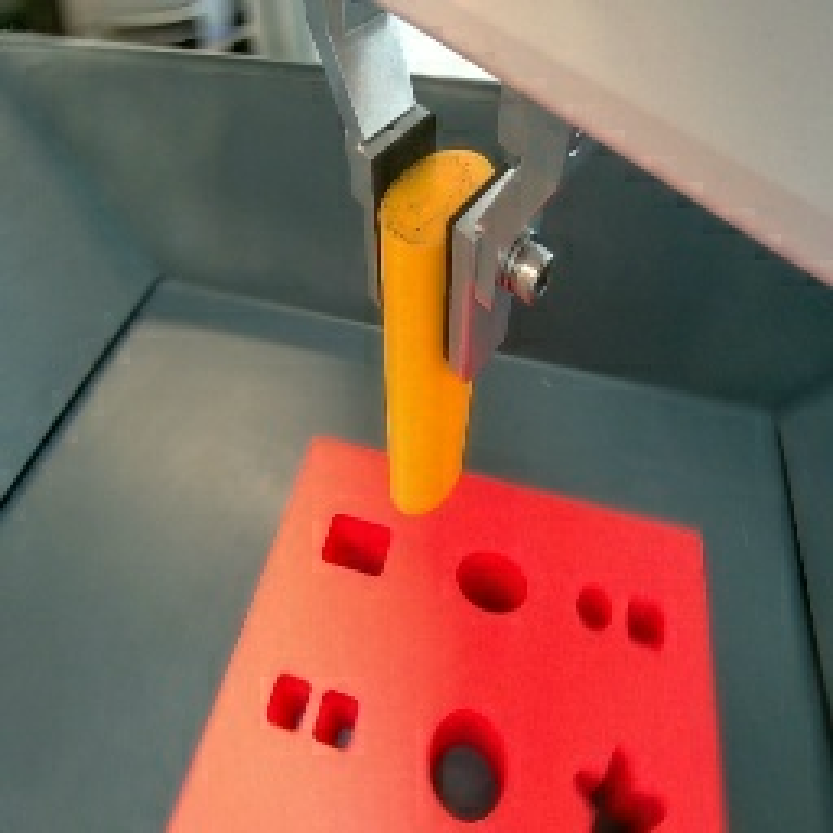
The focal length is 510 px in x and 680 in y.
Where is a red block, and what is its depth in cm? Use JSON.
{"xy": [554, 645], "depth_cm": 25.2}
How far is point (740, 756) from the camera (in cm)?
26.8
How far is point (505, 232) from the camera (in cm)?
11.3
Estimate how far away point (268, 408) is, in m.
0.401
